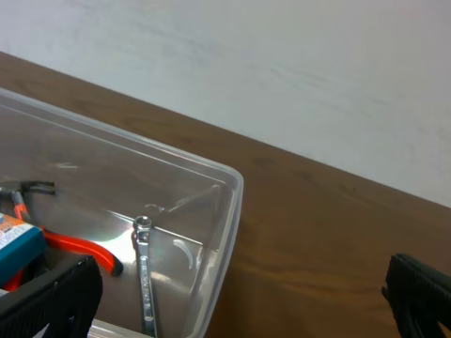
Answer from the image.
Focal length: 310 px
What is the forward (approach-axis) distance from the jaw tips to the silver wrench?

19.1 centimetres

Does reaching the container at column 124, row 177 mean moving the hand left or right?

Left

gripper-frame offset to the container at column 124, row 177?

11.9 centimetres to the left, 7.0 centimetres down, 21.1 centimetres forward

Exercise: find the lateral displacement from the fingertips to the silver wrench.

10.3 centimetres to the left

